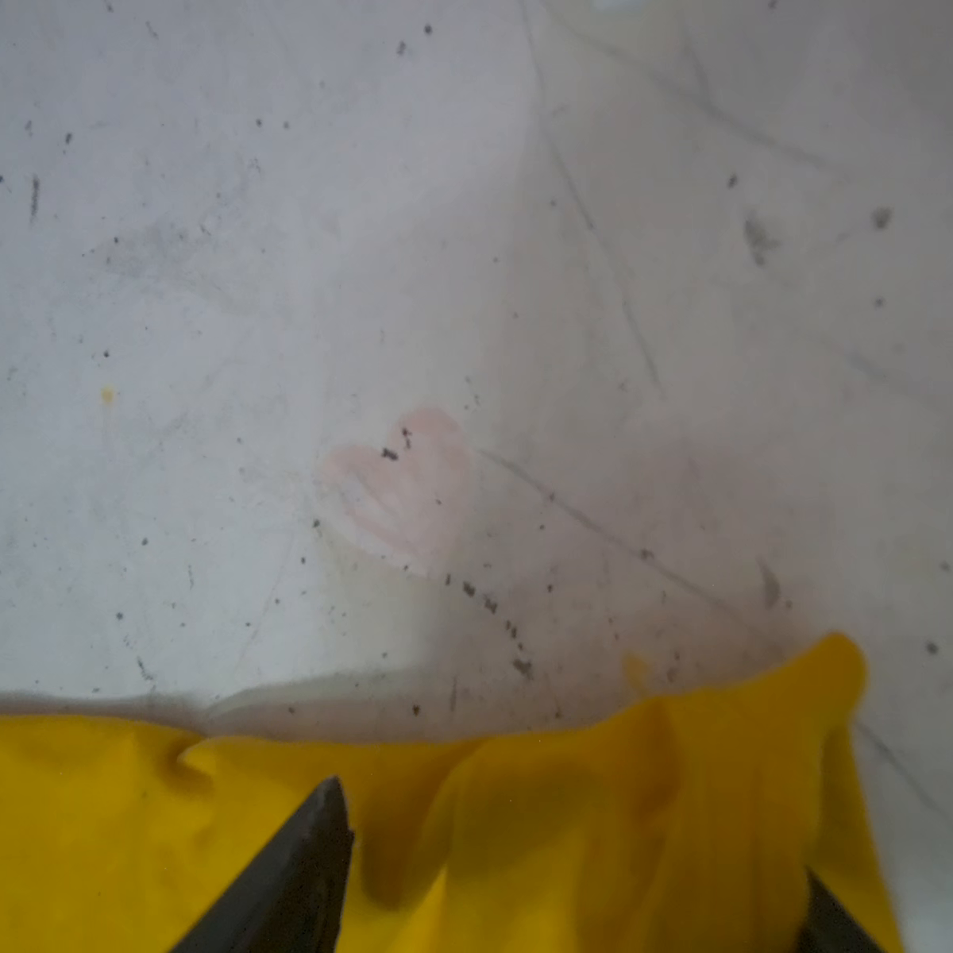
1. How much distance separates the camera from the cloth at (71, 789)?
5.8 inches
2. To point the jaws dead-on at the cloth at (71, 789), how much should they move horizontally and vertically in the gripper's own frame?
left by 4.9 inches, down by 1.7 inches
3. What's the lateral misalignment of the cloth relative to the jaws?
left by 4.9 inches
